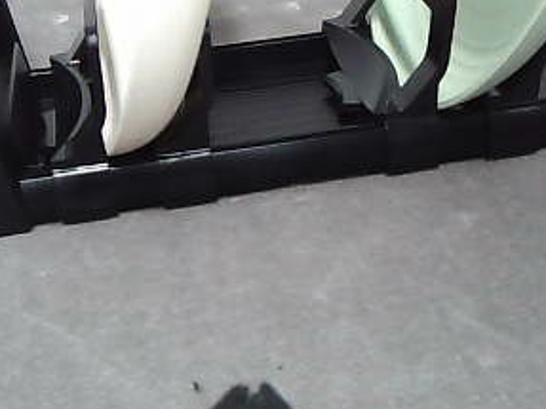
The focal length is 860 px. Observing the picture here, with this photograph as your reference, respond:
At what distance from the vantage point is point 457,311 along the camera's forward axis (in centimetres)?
29.9

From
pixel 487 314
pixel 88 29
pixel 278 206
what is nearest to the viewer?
pixel 487 314

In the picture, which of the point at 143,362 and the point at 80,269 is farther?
the point at 80,269

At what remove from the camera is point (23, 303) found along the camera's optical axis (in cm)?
31.2

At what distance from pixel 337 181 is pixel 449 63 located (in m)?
0.069

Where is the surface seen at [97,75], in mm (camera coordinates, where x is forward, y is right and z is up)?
(387, -78, 58)

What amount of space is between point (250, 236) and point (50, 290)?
0.079 m

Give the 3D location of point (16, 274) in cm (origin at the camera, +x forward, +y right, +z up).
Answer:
(32.6, -9.8, -2.7)

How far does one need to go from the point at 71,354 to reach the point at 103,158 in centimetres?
9.0

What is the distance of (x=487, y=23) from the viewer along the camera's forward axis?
1.209 ft

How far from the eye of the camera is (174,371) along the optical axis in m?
0.279

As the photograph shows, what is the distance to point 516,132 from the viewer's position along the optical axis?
0.375 m

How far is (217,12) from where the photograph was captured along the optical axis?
538 mm

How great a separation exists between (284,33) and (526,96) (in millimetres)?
178

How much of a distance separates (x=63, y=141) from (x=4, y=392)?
0.479ft

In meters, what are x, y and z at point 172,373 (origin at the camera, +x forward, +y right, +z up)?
(0.279, -0.033, -0.055)

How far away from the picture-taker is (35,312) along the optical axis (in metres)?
0.307

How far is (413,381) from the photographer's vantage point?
0.893 feet

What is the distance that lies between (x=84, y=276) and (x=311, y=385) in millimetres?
103

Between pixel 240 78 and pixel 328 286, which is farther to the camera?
pixel 240 78

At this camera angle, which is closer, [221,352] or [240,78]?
[221,352]

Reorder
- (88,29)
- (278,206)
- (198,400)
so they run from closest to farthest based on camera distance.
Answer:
(198,400), (278,206), (88,29)

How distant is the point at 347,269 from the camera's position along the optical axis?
1.051 ft
